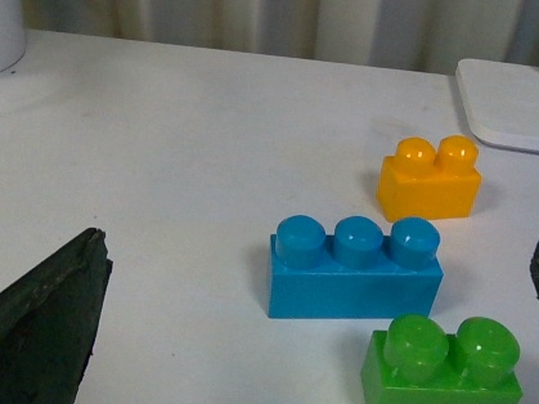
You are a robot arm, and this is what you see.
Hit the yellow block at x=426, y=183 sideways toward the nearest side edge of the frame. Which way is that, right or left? right
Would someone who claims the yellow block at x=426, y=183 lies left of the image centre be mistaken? yes
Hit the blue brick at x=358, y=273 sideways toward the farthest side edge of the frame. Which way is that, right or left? left
